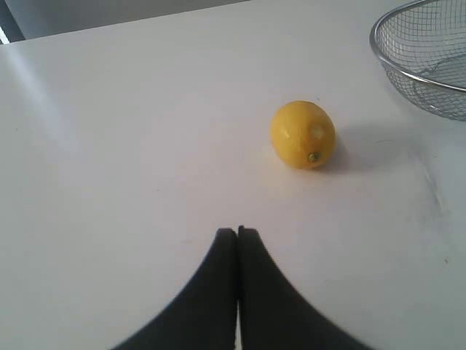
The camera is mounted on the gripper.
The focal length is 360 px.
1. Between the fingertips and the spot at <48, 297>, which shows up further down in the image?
The spot at <48, 297>.
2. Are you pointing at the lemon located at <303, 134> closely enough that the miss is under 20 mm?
Nope.
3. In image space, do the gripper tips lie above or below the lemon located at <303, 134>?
Below.
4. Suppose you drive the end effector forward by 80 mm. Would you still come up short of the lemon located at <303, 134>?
Yep.
